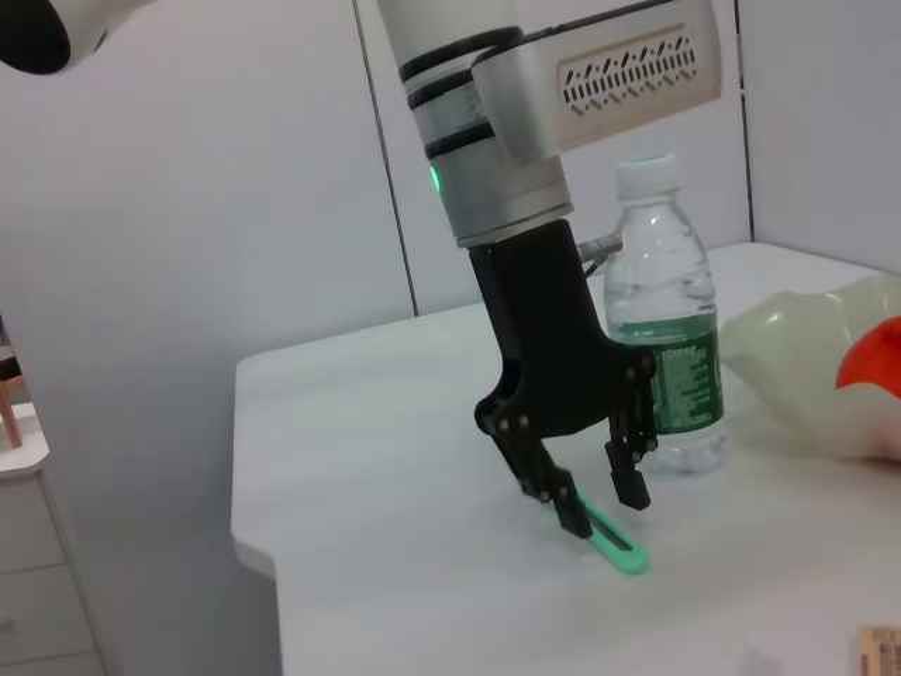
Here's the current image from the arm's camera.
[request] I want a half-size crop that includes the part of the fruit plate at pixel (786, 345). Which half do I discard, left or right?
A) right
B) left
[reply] B
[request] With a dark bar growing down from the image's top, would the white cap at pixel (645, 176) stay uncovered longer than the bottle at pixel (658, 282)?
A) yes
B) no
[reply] B
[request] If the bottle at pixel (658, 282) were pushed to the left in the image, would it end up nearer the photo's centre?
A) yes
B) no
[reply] A
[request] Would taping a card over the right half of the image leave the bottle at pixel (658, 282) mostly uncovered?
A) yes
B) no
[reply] B
